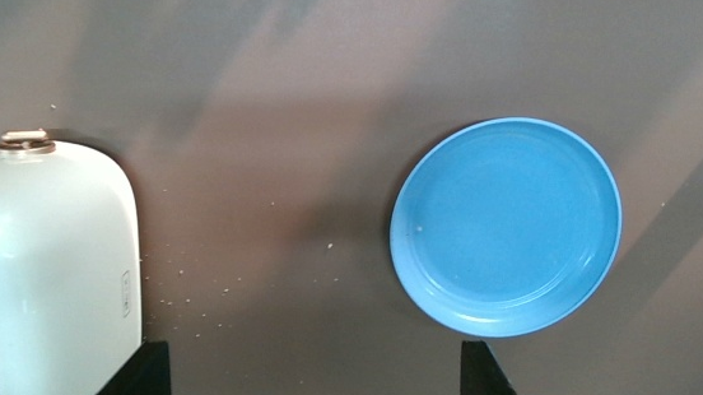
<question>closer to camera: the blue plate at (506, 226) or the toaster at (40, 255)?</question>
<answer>the toaster</answer>
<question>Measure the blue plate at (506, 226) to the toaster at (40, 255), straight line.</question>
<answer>around 35.6 centimeters</answer>
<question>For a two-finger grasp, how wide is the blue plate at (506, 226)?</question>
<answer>around 20.0 centimeters</answer>
